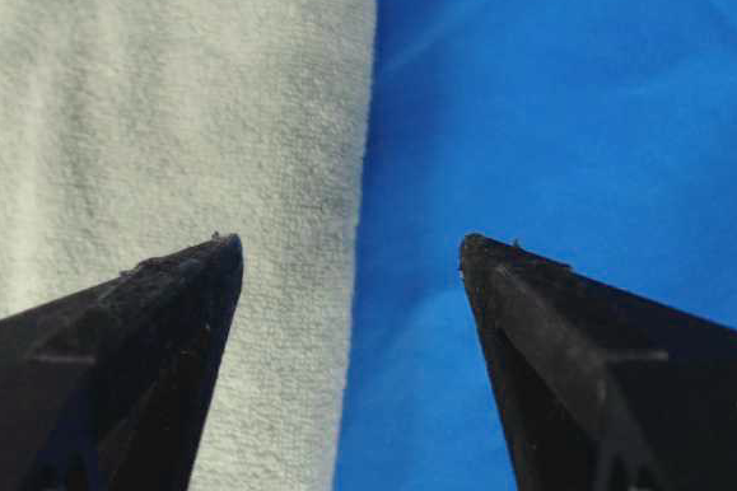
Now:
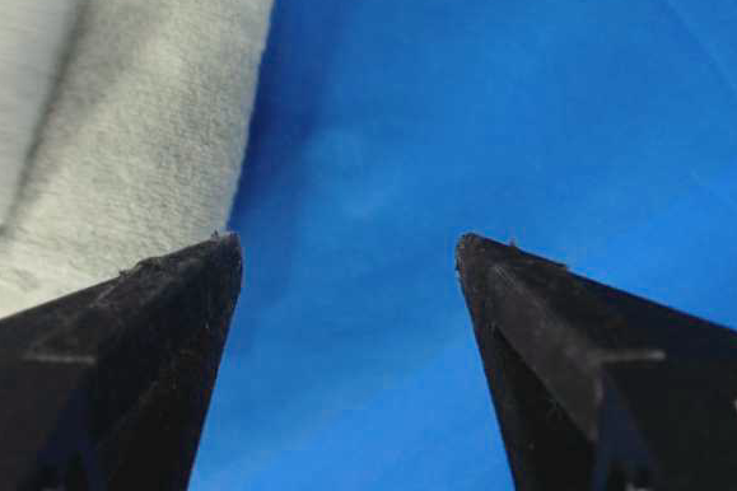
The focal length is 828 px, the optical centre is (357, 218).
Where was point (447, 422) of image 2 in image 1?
out of view
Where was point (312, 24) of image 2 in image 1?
[405, 177]
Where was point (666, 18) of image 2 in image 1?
out of view
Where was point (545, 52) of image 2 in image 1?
[674, 180]
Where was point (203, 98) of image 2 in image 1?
[300, 299]
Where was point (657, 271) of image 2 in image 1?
out of view
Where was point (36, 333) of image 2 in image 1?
on the gripper
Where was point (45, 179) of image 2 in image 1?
hidden
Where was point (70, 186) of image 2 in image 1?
hidden
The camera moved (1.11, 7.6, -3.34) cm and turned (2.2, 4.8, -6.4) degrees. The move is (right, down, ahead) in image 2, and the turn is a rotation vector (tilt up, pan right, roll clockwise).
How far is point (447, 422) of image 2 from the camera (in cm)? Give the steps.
Same point in image 1: out of view, so can't triangulate
Estimated depth ~ 31.6 cm
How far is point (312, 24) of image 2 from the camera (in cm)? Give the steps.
Same point in image 1: (405, 177)
Lens distortion: small
With the camera's turn undone = (405, 177) rotated by (-2.2, -4.8, 6.4) degrees = (338, 211)
Shift in y = 211 - 24 = 187 px
Pixels from centre = 211 - 218 = -7 px
Depth = (focal length * move down - pixels from centre * move ahead) / shift = (828 * 7.6 - (-7) * (-3.34)) / 187 = (6292.8 - 23.38) / 187 = 6269.42 / 187 = 33.5 cm
